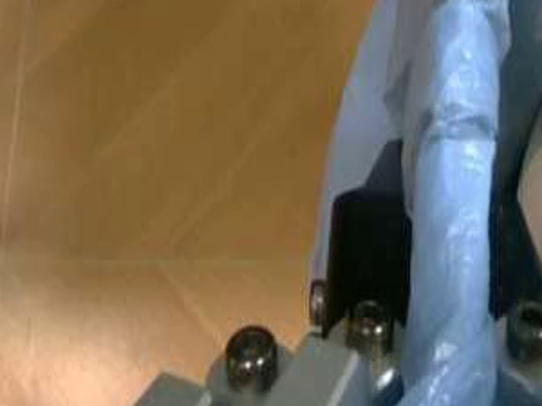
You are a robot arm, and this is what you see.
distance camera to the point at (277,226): 0.846 m
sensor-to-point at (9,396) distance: 0.784 m
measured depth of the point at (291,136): 0.872 m
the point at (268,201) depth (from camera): 0.852 m
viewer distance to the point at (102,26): 0.884 m
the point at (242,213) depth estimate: 0.846 m
